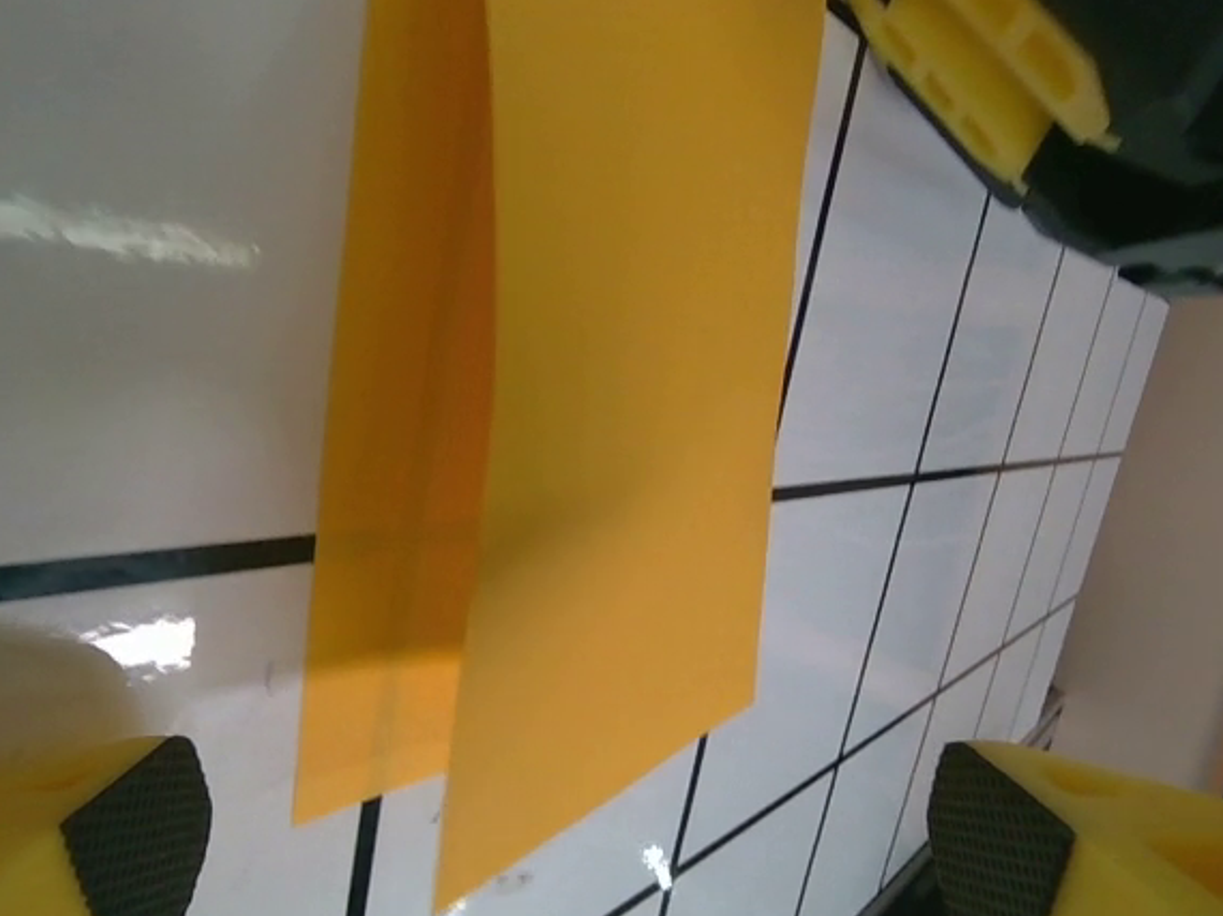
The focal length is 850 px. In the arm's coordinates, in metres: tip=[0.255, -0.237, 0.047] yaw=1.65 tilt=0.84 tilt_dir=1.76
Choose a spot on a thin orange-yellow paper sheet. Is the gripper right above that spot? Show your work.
Thin orange-yellow paper sheet: pixel (543, 623)
Where the gripper would land: (358, 645)
Offset right in the image ≈ 0.031 m
Offset up in the image ≈ -0.007 m, after correcting for the viewing angle (in raw pixels, the point is above the landing spot)
Image right, in the arm's axes = (cos(yaw), sin(yaw)) = (cos(1.65), sin(1.65)) = (-0.079, 0.997)
Image up, in the arm's axes = (-sin(yaw), cos(yaw)) = (-0.997, -0.079)
Move = offset right · image right + offset up · image up = 0.031 · (-0.079, 0.997) + (-0.007) · (-0.997, -0.079) = (0.005, 0.031) m
New position = tip + move = (0.255, -0.237) + (0.005, 0.031) = (0.260, -0.206) m
Length of the move = √(0.005² + 0.031²) = 0.031 m
Lined up (within 0.02 m)? 0.031 ≥ 0.02, so no
